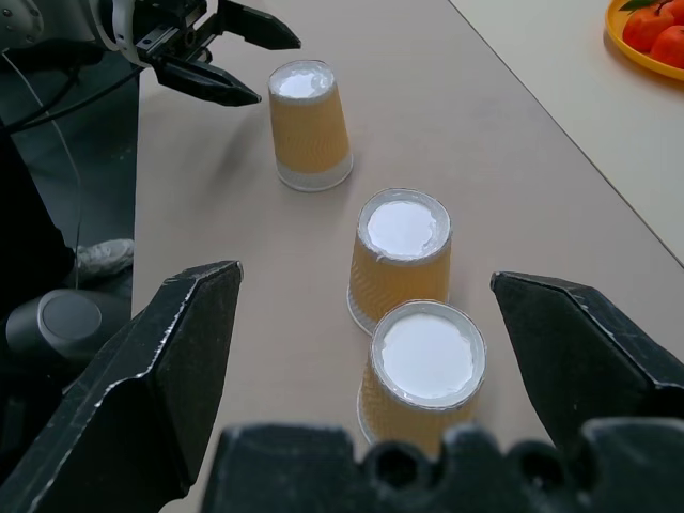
1. Find the distance between the spot at x=412, y=333 and the camera. I need it in m. Use a full sentence.
In camera coordinates, the spot at x=412, y=333 has a depth of 0.191m.
2. Camera-to-spot at x=242, y=176 range (m)? Use a full sentence.
Looking through the camera, the spot at x=242, y=176 is about 0.372m away.
3. Now determine: the spot at x=221, y=122 or the spot at x=562, y=235, which is farther from the camera? Use a full sentence.
Between the spot at x=562, y=235 and the spot at x=221, y=122, the one that lies farther from the camera is the spot at x=221, y=122.
4. What's the camera's distance to the spot at x=251, y=121 (m)? Use a full sentence.
The picture puts the spot at x=251, y=121 at a depth of 0.416m.
5. If you stretched a string from the spot at x=221, y=122 straight to the spot at x=562, y=235, how long would it be (m)? Use a full sentence.
The spot at x=221, y=122 and the spot at x=562, y=235 are 0.324m apart.
6. How far does the spot at x=646, y=148 lie from the point of view of this shot (m)? Use a full sentence.
In this image, the depth of the spot at x=646, y=148 is roughly 0.362m.
7. Say the depth of the spot at x=34, y=16. I need it in m. Use a full sentence.
The picture puts the spot at x=34, y=16 at a depth of 0.296m.
